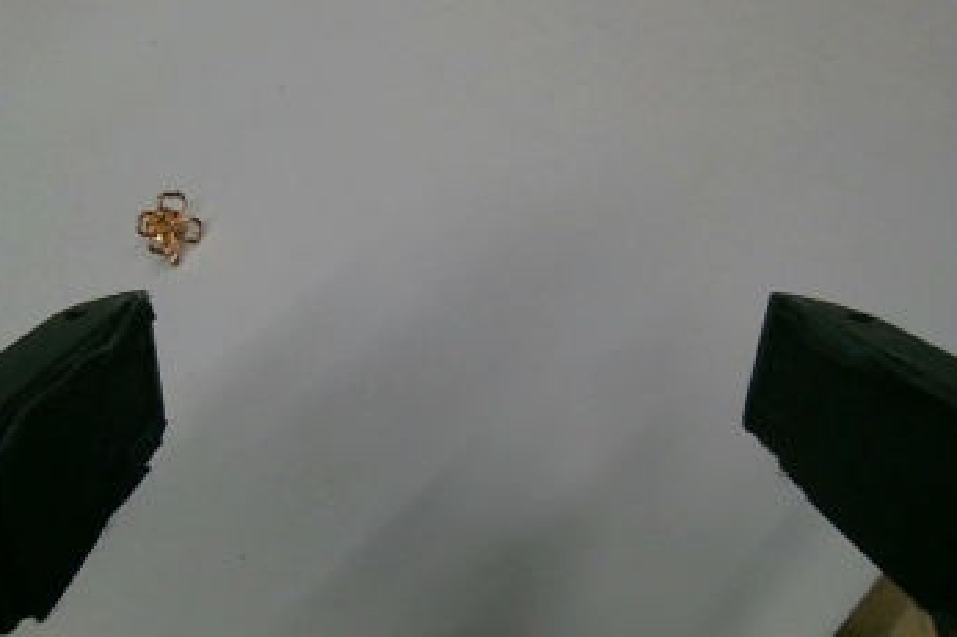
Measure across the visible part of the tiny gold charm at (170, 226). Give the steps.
Physical span ≈ 1.6 cm
Edge pixels: (149, 248), (186, 211)
Apparent span = √((186 − 149)² + (248 − 211)²) = 52 px
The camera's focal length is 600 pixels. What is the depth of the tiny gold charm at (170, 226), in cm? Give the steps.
Distance from the camera = focal length × physical span / apparent span = 600 × 1.6 / 52 = 18.5 cm
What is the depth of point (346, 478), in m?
0.14
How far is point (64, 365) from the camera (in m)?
0.07
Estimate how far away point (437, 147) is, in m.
0.19
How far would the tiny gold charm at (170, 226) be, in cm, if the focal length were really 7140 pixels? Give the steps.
Distance from the camera = focal length × physical span / apparent span = 7140 × 1.6 / 52 = 219.7 cm
